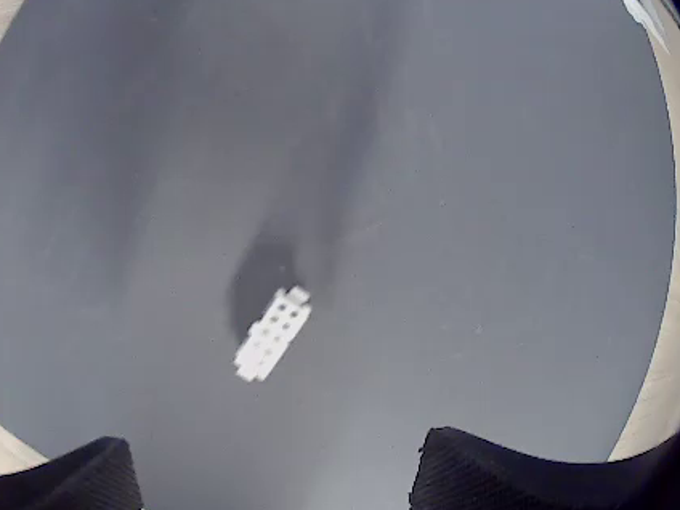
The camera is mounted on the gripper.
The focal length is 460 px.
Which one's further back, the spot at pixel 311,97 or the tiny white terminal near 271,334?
The spot at pixel 311,97, it's more distant.
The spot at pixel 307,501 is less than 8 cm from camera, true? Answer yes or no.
no
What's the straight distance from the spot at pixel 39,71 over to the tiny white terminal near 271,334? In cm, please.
The distance is about 14.7 cm.
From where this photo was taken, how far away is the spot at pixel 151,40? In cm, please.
Around 14.4 cm.
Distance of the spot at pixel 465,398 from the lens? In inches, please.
Roughly 6.0 in.
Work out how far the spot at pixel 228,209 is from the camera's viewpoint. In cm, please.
Roughly 14.5 cm.
